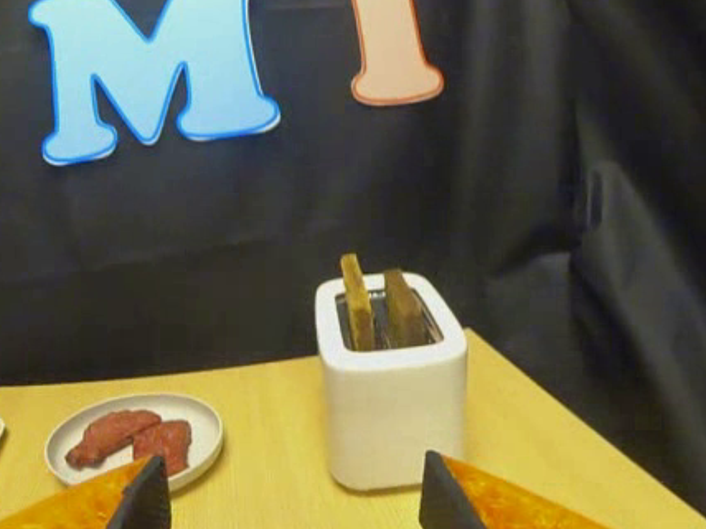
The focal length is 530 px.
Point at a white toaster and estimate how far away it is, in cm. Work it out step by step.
Location: (391, 406)
Endpoints: (324, 377), (467, 365)
Apparent size = √((467 − 324)² + (377 − 365)²) = 144 px
Actual size ≈ 10.8 cm
Distance = focal length × actual size / apparent size = 530 × 10.8 / 144 = 39.8 cm
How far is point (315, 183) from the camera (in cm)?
81.6
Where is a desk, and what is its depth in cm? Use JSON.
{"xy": [259, 513], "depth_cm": 40.6}
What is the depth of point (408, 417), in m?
0.384
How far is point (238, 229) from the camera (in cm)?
80.3
